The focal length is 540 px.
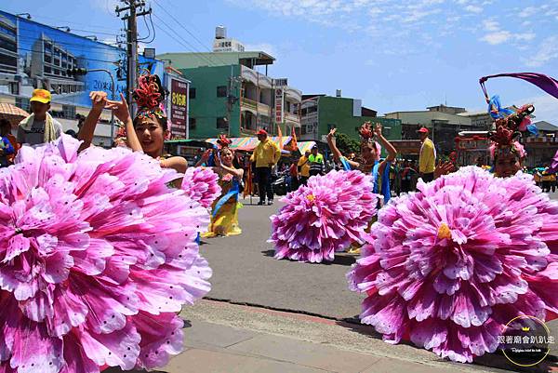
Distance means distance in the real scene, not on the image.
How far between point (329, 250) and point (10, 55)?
32918 millimetres

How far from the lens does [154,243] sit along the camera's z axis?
2.39m

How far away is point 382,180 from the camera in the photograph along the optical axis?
7668 mm

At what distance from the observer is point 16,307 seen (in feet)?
6.86

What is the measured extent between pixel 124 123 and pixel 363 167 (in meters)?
4.59

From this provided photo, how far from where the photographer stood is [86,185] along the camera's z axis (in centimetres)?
241

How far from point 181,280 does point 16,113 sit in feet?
24.4

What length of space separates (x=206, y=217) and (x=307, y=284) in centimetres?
311

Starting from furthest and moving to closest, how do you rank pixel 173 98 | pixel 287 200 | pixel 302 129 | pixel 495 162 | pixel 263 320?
1. pixel 302 129
2. pixel 173 98
3. pixel 287 200
4. pixel 495 162
5. pixel 263 320

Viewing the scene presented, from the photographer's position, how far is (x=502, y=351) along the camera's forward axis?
3459 millimetres

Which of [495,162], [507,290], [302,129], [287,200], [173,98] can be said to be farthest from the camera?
[302,129]

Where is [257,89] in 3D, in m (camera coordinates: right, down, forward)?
(-2.18, -9.66, 53.56)

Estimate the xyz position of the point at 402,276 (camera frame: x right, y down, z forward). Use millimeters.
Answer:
(866, 634, 3770)

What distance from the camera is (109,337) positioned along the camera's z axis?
6.96ft

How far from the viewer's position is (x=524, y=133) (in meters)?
5.45

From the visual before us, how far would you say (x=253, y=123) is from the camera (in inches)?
2117

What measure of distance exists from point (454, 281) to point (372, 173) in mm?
4103

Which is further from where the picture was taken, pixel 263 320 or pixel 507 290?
pixel 263 320

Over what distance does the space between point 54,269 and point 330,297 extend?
3308 mm

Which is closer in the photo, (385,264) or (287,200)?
(385,264)

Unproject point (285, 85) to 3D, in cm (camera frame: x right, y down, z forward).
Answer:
(75, -1084, 5734)

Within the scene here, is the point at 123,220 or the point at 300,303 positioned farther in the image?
the point at 300,303

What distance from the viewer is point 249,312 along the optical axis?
457cm
